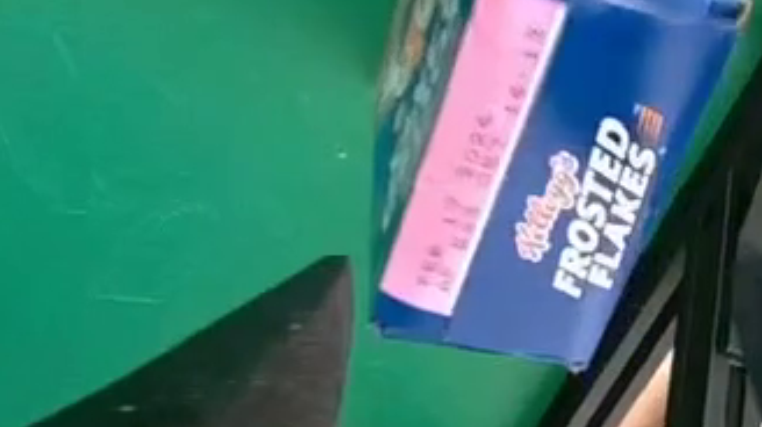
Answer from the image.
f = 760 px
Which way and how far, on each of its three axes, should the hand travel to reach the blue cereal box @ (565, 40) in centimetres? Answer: Right by 0.0 centimetres, up by 3.5 centimetres, forward by 1.1 centimetres
